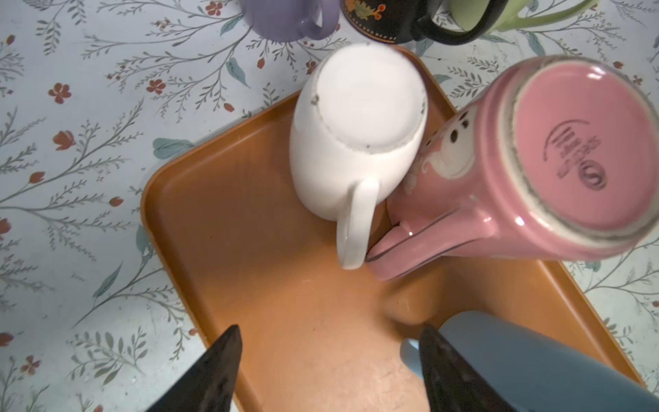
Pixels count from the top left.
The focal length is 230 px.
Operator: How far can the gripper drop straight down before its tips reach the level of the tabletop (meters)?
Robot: 0.096
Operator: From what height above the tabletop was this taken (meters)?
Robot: 0.197
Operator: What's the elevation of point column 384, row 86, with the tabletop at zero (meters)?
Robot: 0.105
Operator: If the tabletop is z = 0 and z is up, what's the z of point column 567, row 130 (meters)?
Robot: 0.116
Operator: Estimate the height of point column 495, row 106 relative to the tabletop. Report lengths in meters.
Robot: 0.118
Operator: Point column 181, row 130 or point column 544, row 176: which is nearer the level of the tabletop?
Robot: point column 181, row 130
